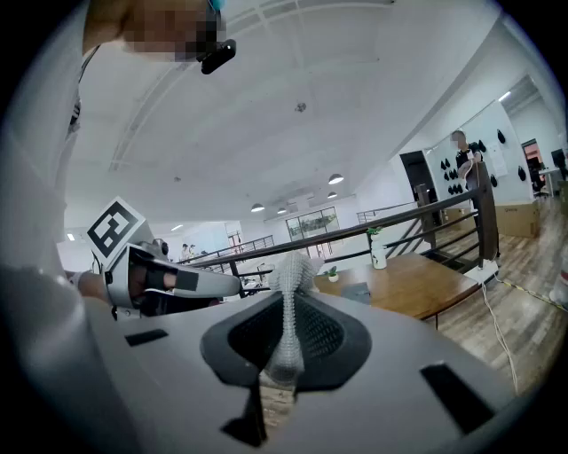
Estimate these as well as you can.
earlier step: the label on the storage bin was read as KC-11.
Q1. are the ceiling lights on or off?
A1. switched on

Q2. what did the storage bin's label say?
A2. the storage bin's label said KC-11.

Q3. Is the point at (289,293) at less than 0.2ft from the camera? True or false?
A3. false

Q4. Estimate how far the point at (289,293) lies from the surface at (407,167) in the physical scene. (Unit: feet) No need to be exact.
A4. 15ft

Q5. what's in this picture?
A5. a fisheye view from a gripper in a big white room, with a wooden table, dark railings and a person standing off to the right.

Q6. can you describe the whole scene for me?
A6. it's a wide fisheye shot of a bright indoor space with a white ceiling, hanging lights and a wood-look floor. a pale, textured gripper finger sits in front, with a wooden table and a dark railing behind it. on the left there's a white device with a black and white square marker, and on the right someone stands near some cardboard boxes.

